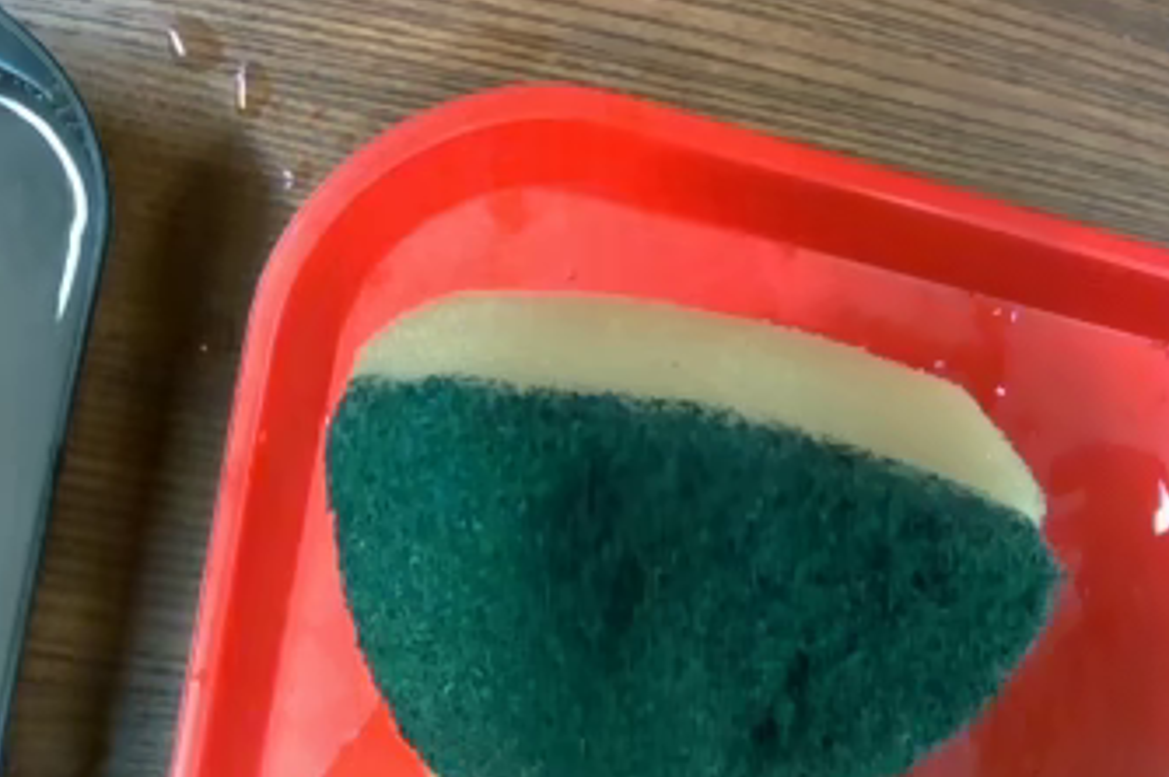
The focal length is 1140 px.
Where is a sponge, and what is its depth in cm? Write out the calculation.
Position in the image: (698, 572)
Edge pixels: (377, 676), (1013, 662)
Apparent span = √((1013 - 377)² + (676 - 662)²) = 636 px
Actual span ≈ 5.5 cm
Depth = focal length · actual span / apparent span = 1140 · 5.5 / 636 = 9.9 cm
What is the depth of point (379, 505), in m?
0.09
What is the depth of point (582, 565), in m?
0.09
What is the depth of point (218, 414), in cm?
18.7
